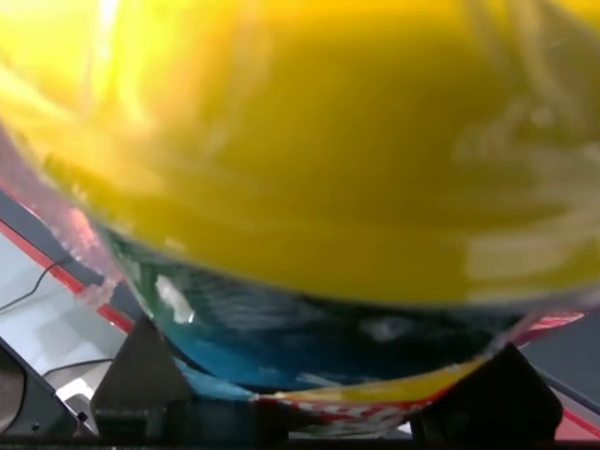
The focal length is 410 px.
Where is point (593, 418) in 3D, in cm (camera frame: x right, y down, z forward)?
(15.7, 10.4, 23.4)

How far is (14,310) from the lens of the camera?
3.684 ft

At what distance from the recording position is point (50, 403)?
1.196 ft

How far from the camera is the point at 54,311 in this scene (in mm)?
1123

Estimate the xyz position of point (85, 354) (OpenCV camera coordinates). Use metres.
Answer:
(-0.582, 0.353, 1.073)

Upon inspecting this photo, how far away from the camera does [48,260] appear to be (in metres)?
1.121

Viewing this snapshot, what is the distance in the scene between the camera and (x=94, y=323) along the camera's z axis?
43.69 inches

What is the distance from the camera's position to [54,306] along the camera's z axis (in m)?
1.128

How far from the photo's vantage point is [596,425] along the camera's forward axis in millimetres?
234

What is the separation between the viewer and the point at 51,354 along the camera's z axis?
3.518 feet

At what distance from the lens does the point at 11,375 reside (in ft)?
1.189
